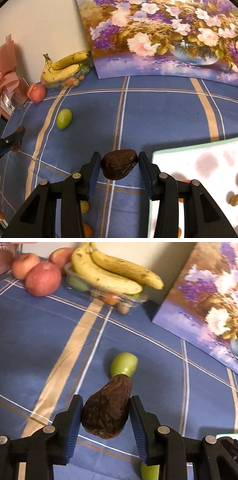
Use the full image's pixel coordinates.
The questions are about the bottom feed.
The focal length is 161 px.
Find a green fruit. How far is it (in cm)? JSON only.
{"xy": [124, 364], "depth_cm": 23.4}
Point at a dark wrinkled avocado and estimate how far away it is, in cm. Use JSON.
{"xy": [107, 408], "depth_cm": 9.8}
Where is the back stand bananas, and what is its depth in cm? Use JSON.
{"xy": [114, 271], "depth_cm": 30.9}
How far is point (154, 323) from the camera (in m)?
0.362
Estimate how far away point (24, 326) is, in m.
0.248
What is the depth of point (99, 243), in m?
0.318
